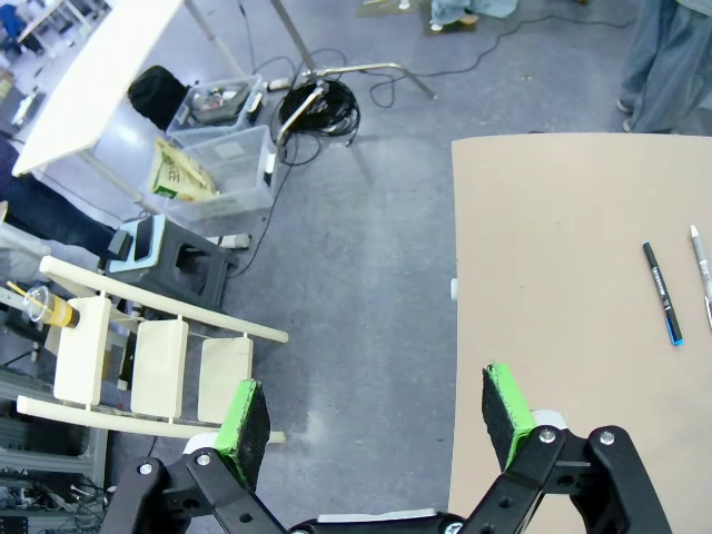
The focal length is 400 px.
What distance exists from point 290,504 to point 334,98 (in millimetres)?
1789

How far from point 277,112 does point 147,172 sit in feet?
3.048

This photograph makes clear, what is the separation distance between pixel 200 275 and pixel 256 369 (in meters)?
0.510

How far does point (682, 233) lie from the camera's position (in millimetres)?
395

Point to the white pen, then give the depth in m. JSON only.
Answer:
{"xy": [701, 268], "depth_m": 0.369}

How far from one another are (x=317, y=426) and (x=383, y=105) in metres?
1.426

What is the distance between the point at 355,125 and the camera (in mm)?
1783

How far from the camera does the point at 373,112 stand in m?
1.784

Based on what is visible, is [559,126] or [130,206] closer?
[559,126]

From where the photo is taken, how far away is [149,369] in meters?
1.142

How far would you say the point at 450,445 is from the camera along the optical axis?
3.921 feet

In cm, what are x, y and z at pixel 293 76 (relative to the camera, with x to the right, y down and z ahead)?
(-35.5, -112.0, 210.6)

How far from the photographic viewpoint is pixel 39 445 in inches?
49.79

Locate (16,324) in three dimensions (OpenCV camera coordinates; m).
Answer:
(-1.769, 0.273, 1.553)

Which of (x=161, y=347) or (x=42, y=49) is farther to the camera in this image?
(x=42, y=49)

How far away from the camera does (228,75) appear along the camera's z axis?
2.343 m

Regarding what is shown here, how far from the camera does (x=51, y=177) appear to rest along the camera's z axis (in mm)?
2732

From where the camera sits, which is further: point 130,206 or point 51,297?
point 130,206
